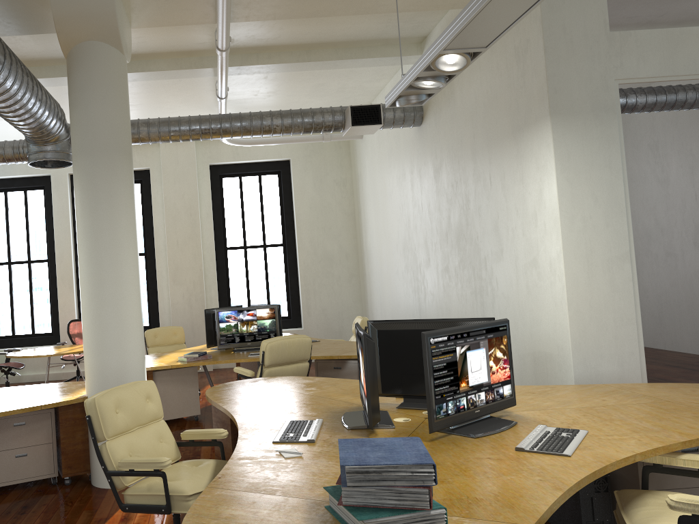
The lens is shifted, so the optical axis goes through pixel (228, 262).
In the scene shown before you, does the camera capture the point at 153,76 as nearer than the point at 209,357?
No

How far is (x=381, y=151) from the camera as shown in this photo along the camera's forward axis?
9613 mm

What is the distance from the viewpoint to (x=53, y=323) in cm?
1175

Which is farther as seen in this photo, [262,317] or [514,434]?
[262,317]

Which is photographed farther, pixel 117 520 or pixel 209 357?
pixel 209 357

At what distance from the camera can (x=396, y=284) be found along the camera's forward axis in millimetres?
9323

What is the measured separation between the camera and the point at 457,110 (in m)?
6.60

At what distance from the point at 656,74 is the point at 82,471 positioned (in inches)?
225

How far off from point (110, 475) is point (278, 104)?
24.6 ft

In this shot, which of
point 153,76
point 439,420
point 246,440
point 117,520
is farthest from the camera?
point 153,76

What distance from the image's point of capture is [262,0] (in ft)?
17.9

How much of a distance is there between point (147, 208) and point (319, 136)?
3595 mm

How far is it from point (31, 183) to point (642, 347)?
10274 millimetres

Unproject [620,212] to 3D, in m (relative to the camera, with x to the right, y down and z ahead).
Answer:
(3.11, -0.39, 4.81)

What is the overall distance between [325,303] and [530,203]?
260 inches

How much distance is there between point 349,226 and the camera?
11.7 meters

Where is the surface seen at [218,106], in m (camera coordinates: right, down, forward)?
(-0.13, -2.13, 8.31)

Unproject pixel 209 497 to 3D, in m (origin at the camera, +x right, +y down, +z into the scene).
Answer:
(-0.08, 0.96, 2.47)

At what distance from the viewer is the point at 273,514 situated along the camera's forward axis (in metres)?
2.25

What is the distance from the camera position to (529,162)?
5.19 m

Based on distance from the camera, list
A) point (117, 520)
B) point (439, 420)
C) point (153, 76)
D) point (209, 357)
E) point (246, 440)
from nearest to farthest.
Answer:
point (439, 420), point (246, 440), point (117, 520), point (209, 357), point (153, 76)

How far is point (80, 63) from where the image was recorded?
5081mm

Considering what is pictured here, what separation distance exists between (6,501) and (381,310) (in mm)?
7062
